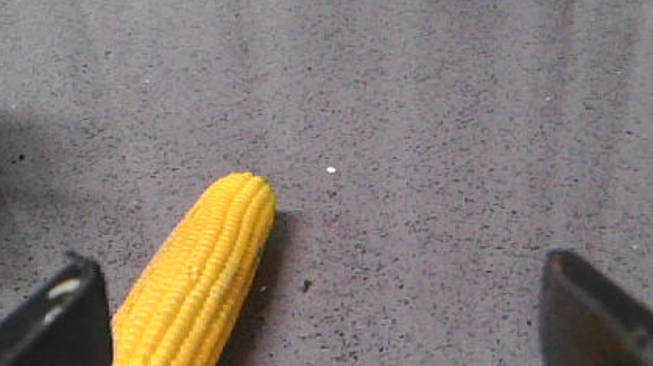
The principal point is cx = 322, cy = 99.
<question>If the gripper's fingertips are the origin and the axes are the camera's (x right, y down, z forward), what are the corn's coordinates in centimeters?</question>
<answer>(-6.3, 6.2, 20.9)</answer>
